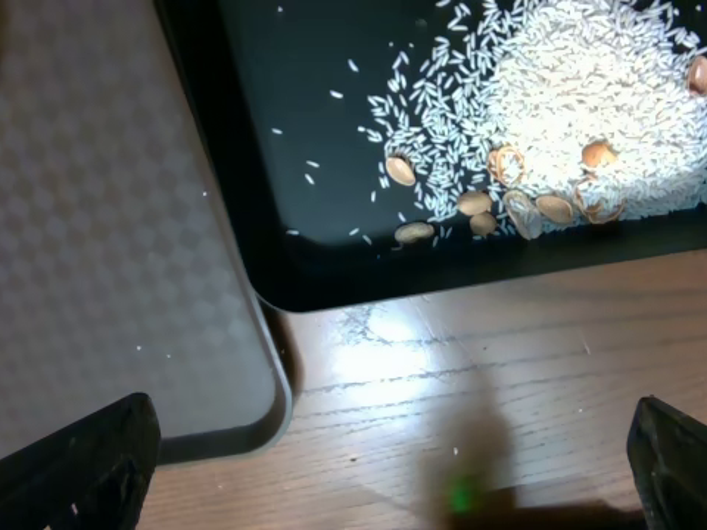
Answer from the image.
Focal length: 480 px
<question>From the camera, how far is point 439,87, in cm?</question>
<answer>23.5 cm</answer>
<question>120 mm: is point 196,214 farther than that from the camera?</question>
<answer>Yes</answer>
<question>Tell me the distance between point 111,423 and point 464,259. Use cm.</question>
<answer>19.8 cm</answer>
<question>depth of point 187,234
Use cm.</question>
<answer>28.6 cm</answer>
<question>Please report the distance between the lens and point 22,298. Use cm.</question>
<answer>32.0 cm</answer>
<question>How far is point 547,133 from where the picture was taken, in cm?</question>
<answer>23.2 cm</answer>
